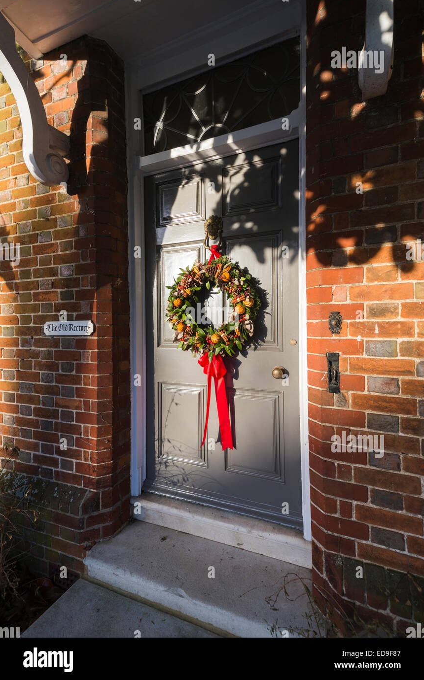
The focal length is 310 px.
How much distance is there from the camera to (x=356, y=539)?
1579 millimetres

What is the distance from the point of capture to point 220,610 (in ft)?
5.64

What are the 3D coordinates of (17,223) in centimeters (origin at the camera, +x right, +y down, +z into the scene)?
(-161, -96, 256)

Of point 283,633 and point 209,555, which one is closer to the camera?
point 283,633

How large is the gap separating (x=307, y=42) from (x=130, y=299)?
6.56 feet

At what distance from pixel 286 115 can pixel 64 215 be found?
175cm

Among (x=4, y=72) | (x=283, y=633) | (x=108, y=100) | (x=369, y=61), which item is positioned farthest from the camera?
(x=108, y=100)

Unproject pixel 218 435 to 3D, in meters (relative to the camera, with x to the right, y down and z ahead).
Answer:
(0.05, 0.75, 2.40)

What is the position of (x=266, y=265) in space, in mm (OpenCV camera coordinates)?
(396, -535, 2220)

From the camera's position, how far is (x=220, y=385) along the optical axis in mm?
2229

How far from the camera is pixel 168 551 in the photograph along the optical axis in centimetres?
214

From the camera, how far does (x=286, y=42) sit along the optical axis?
2080mm

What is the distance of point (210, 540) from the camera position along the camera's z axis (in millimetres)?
2227

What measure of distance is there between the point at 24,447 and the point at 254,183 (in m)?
2.79

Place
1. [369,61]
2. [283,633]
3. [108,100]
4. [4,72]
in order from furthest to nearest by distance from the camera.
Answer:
[108,100], [4,72], [283,633], [369,61]

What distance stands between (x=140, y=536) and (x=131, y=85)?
11.6 feet

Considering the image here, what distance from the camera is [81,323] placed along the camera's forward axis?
90.1 inches

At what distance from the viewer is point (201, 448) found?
2445mm

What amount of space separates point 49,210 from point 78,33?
1254mm

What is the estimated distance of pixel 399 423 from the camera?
1505 millimetres

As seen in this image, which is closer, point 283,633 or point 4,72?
point 283,633

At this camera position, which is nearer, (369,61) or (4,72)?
(369,61)

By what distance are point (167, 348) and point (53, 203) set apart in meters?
1.43
